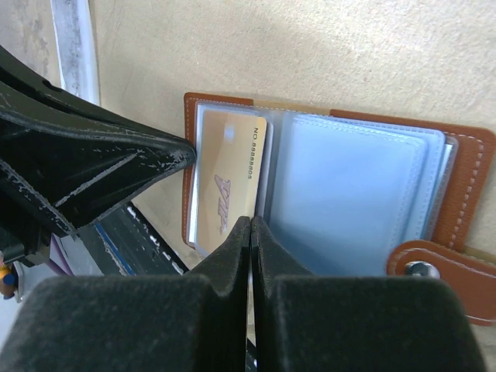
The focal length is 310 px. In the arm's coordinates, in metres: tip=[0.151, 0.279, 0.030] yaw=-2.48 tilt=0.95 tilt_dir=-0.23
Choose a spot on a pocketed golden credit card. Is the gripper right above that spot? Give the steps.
Pocketed golden credit card: at (233, 137)
Where the gripper would land: (269, 215)
Error right in the picture ≈ -0.022 m
Error up in the picture ≈ 0.040 m
Picture right, in the arm's axes = (cos(yaw), sin(yaw)) = (cos(-2.48), sin(-2.48)) = (-0.789, -0.614)
Picture up, in the arm's axes = (-sin(yaw), cos(yaw)) = (0.614, -0.789)
Move = error right × picture right + error up × picture up = -0.022 × (-0.789, -0.614) + 0.040 × (0.614, -0.789) = (0.042, -0.018) m
Target = tip + move = (0.151, 0.279) + (0.042, -0.018) = (0.193, 0.261) m
Distance to move = √(0.042² + (-0.018)²) = 0.046 m
Lined up (within 0.02 m)? 0.046 ≥ 0.02, so no
